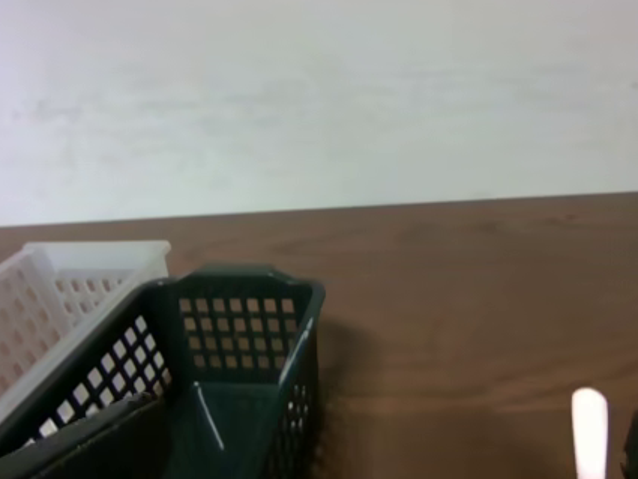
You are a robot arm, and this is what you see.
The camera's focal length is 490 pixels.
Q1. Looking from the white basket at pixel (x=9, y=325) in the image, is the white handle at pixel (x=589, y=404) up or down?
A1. down

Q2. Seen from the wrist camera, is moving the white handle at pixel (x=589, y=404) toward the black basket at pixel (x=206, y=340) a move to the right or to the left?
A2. left

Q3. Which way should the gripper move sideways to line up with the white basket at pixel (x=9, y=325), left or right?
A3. left

